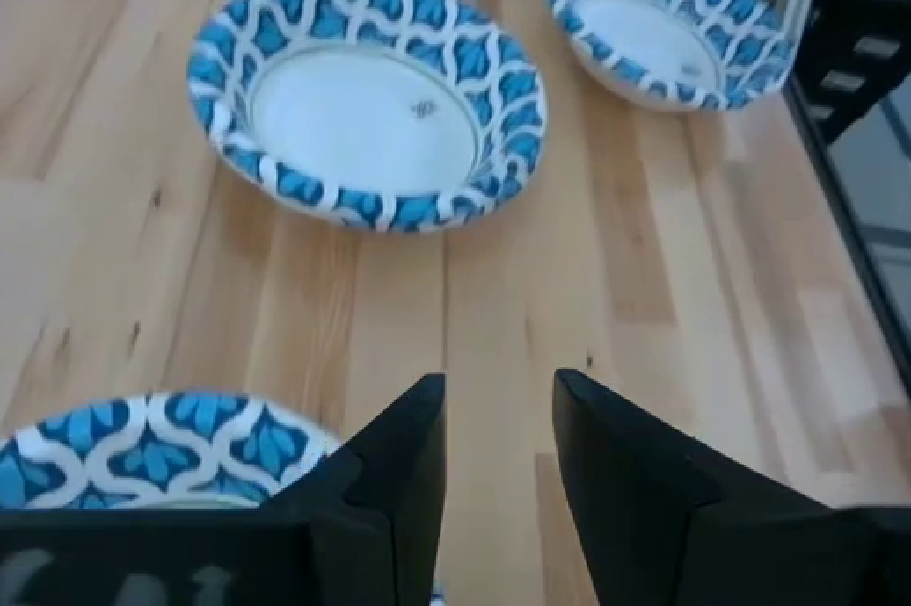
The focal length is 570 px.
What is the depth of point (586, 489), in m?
0.086
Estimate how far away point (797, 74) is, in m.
0.589
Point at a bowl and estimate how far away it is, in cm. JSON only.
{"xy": [366, 95], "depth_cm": 33.1}
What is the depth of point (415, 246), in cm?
30.1
